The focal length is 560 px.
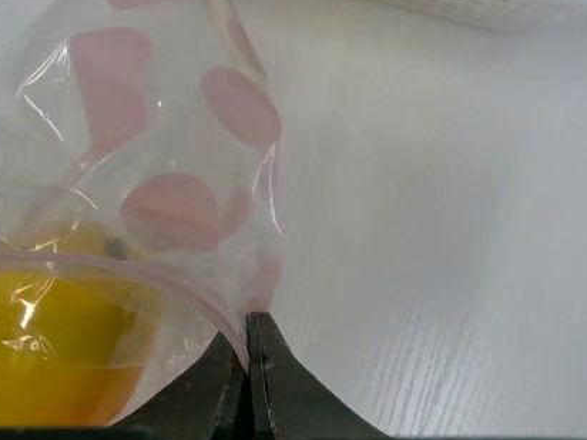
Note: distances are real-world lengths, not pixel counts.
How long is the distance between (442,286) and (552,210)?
0.251ft

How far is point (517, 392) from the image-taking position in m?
0.31

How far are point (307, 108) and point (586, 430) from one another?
0.774 feet

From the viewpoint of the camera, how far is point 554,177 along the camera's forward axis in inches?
12.80

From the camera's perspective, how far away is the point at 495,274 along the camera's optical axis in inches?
12.46

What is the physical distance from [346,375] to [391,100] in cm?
15.9

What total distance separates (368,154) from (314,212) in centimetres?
4.6

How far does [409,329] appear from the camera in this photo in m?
0.31

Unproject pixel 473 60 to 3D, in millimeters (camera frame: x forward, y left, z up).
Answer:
(335, -105, 93)

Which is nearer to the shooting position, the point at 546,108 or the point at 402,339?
the point at 402,339

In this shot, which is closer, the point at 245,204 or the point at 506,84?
the point at 245,204

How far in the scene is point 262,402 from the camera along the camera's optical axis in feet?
0.29

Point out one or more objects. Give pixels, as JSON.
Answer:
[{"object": "zip-top bag", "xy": [164, 130]}]

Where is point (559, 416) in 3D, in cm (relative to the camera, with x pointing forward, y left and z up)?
(30.5, -14.5, -10.7)

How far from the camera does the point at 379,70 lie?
0.33 metres

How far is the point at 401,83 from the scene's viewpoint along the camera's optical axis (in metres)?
0.33

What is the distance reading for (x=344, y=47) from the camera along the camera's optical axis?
1.104 ft

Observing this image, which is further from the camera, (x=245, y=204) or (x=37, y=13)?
(x=37, y=13)
